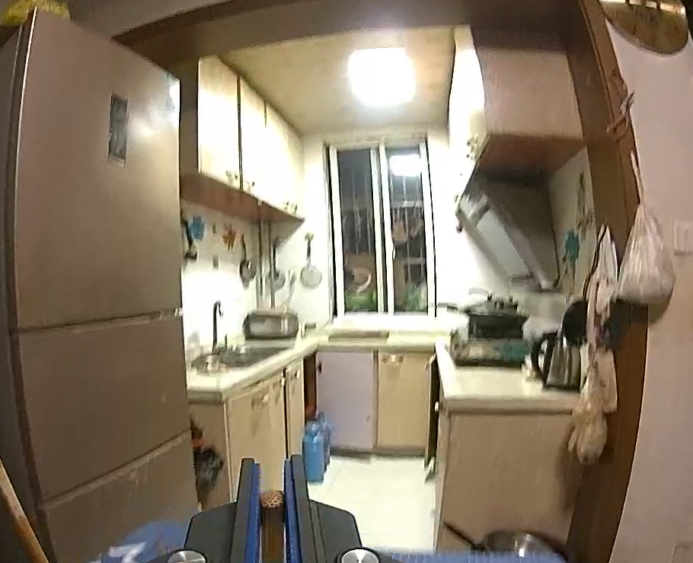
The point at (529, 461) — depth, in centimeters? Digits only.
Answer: 144.8
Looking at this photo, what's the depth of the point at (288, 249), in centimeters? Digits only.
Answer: 353.5
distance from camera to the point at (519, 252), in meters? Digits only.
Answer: 2.048
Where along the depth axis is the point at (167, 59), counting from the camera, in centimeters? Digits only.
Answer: 160.9
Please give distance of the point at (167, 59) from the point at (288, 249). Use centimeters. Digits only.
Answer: 204.7
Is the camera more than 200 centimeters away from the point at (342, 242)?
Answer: yep
